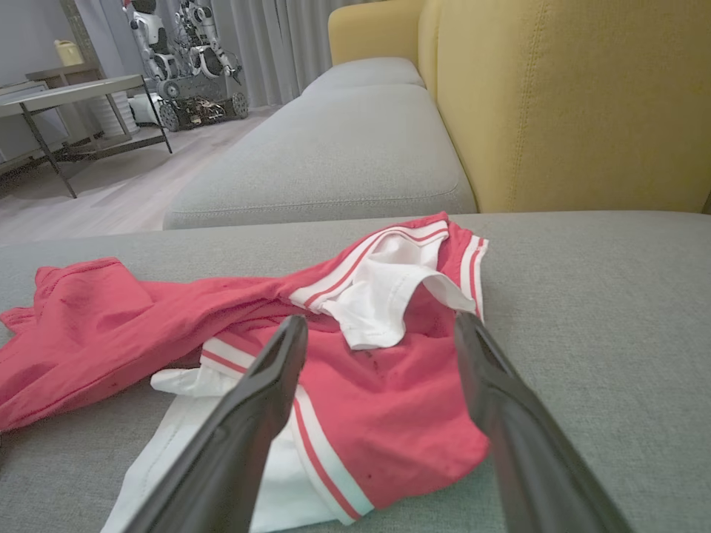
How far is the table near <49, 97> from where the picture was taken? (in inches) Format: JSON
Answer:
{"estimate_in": 70.1}
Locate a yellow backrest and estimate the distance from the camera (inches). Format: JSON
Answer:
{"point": [589, 97], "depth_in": 17.0}
